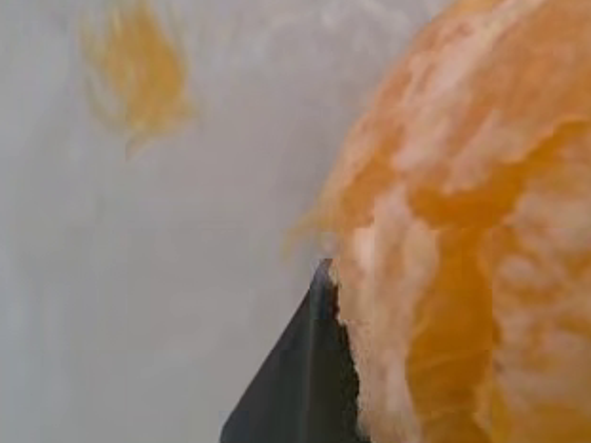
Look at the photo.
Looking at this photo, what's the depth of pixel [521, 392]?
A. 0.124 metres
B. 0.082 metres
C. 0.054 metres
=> C
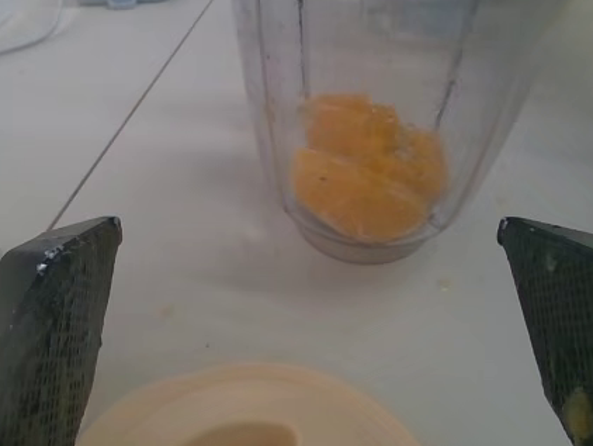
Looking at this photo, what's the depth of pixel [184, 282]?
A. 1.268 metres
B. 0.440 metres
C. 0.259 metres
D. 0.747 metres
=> C
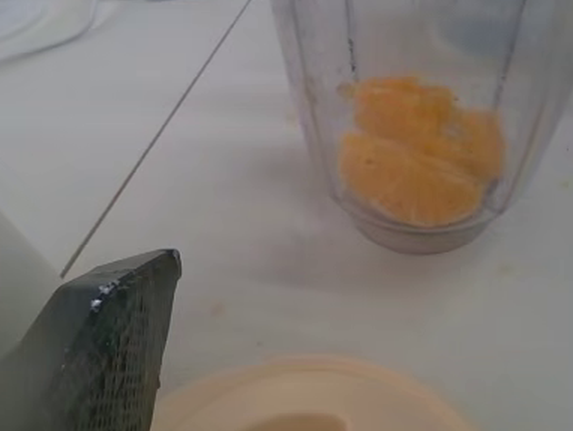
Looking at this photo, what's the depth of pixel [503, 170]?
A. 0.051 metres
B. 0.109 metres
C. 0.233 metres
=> C
